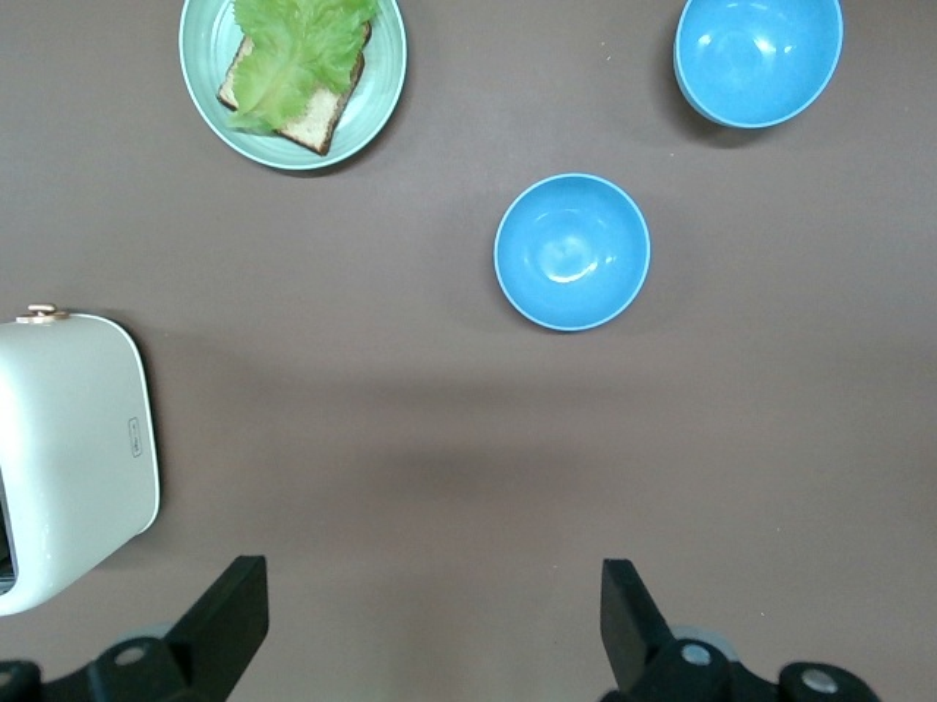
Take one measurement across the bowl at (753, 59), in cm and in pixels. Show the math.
Real size ≈ 12.6 cm
Edges: (675, 64), (836, 64)
Apparent size = 836 - 675 = 161 px
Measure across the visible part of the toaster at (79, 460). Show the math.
Real size ≈ 23.3 cm
Edges: (79, 313), (79, 576)
Apparent size = 576 - 313 = 263 px
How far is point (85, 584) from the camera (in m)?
0.609
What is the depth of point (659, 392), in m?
0.559
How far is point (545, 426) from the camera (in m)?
0.567
